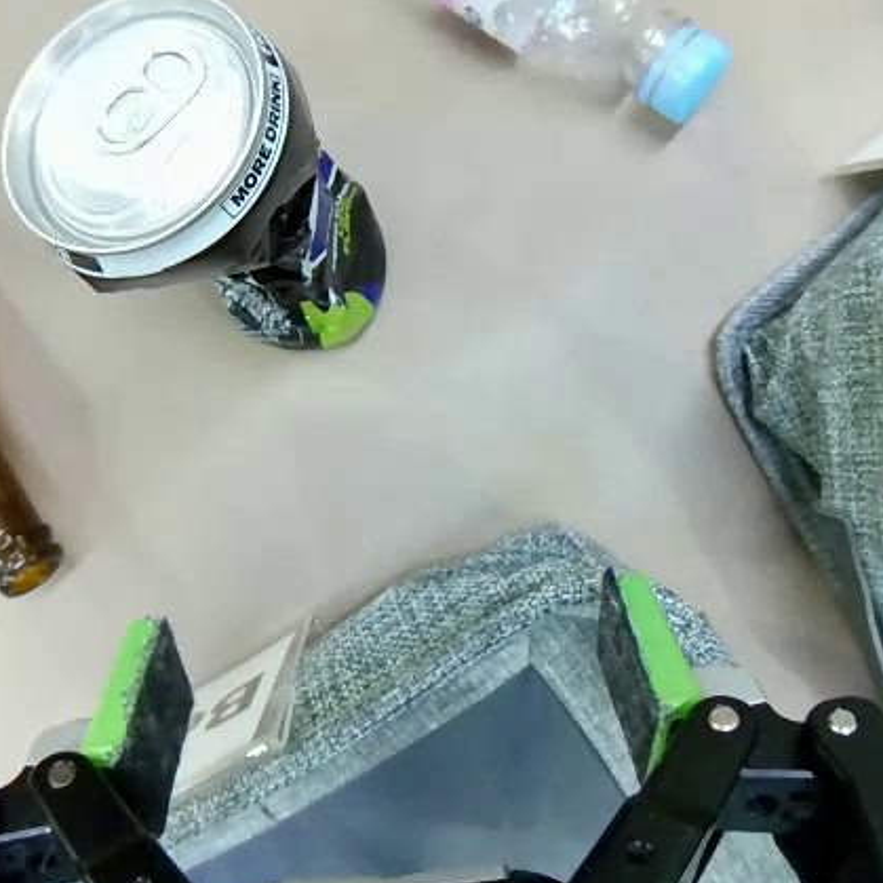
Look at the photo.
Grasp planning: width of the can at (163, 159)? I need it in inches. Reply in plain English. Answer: The can at (163, 159) is roughly 2.0 in across.
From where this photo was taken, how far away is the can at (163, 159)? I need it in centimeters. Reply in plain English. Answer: From where the picture was taken, the can at (163, 159) is about 12.6 cm away.
